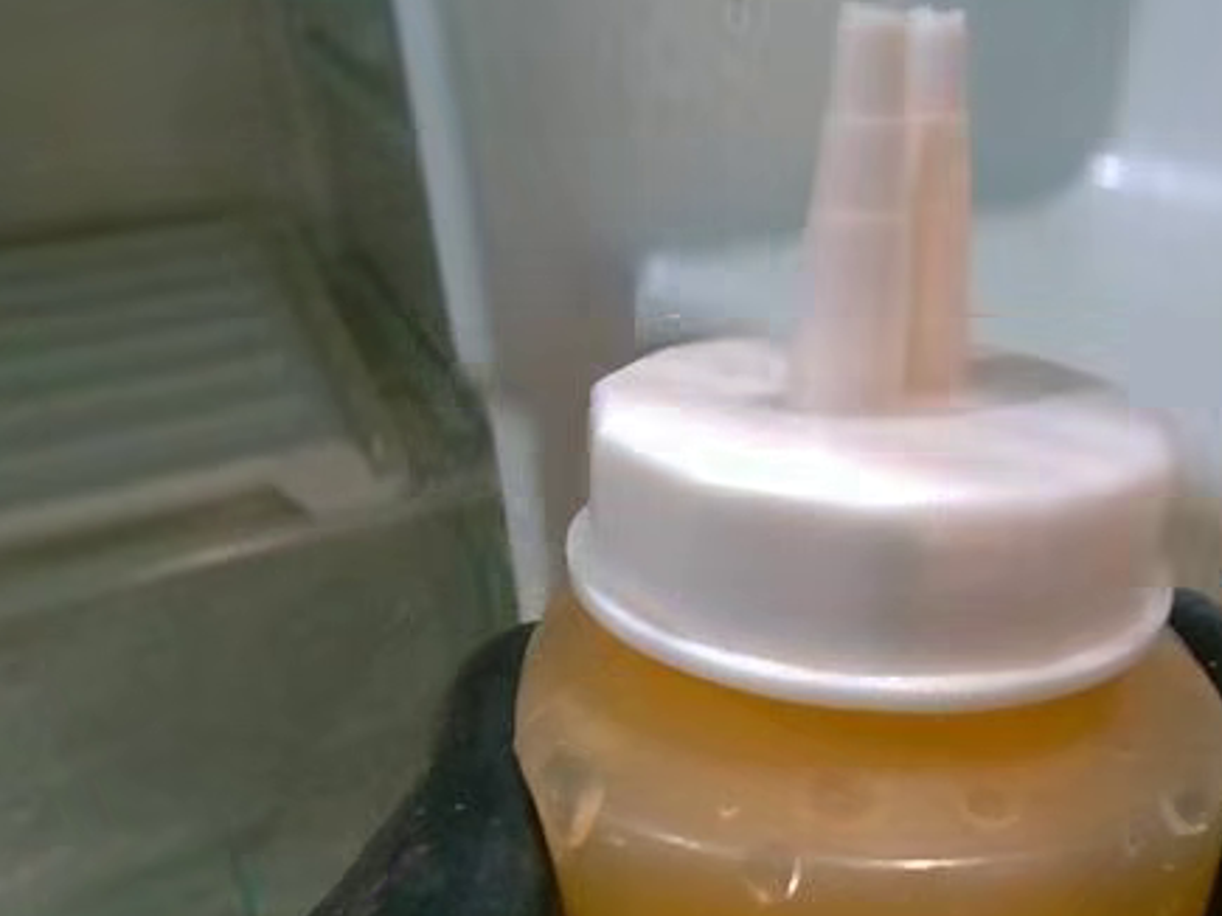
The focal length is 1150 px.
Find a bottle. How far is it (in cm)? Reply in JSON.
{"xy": [877, 757], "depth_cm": 5.9}
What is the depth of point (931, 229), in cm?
6.1
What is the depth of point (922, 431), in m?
0.06
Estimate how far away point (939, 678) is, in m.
0.06
